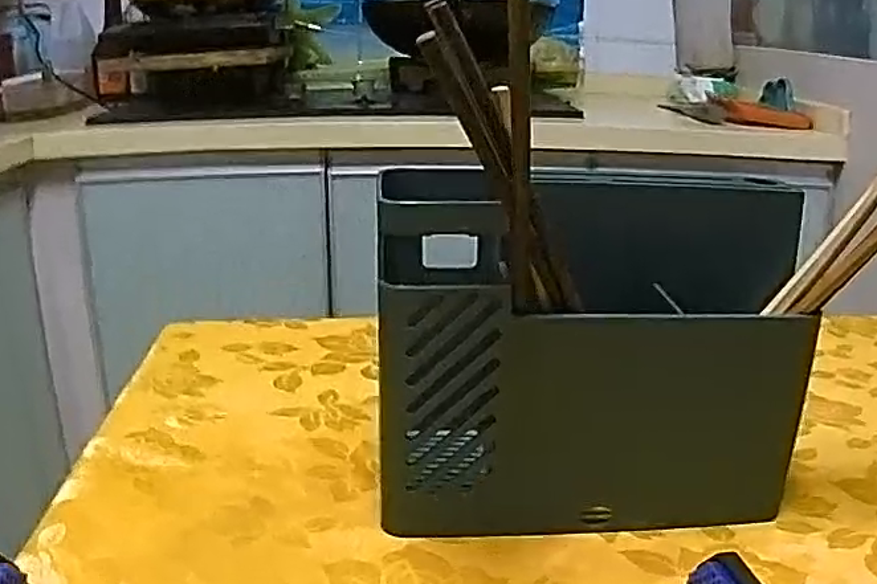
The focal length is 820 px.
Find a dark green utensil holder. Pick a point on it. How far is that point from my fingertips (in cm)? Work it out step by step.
Where the fingertips would meet: at (349, 554), depth ≈ 13.1 cm
Dark green utensil holder: at (628, 413), depth ≈ 35.7 cm
Forward = object depth - fingertip depth = 35.7 - 13.1 = 22.6 cm
Right of the fingertips ≈ 12.7 cm
Down from the fingertips ≈ -0.2 cm
Distance = sqrt(forward^2 + right^2 + down^2) = sqrt(22.6^2 + 12.7^2 + (-0.2)^2) = 25.9 cm
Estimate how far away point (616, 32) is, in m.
1.510
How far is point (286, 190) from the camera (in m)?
1.110
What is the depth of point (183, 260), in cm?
115.9
